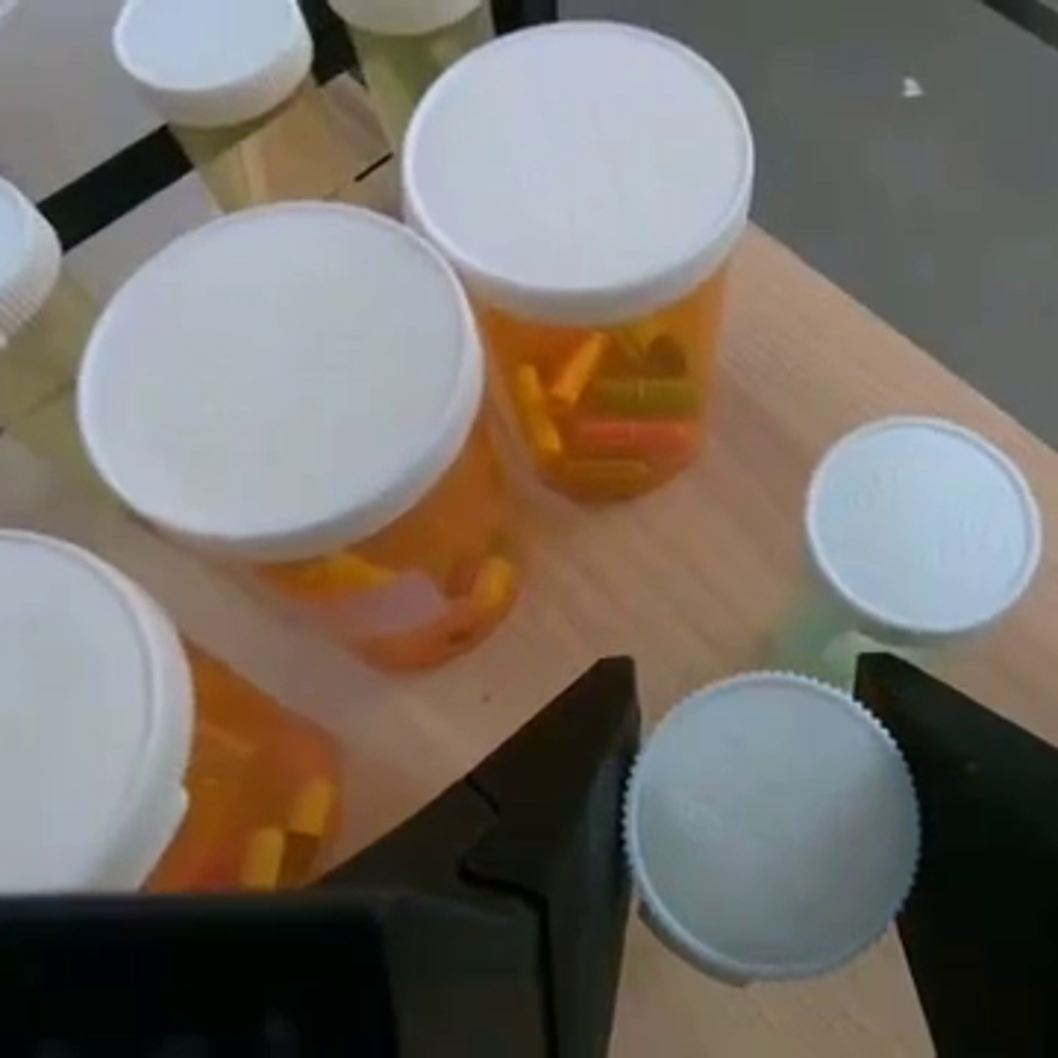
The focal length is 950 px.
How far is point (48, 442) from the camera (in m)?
0.151
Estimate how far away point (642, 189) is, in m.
0.119
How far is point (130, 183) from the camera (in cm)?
16.8
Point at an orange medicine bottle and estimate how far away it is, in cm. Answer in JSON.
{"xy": [283, 427], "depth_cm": 10.5}
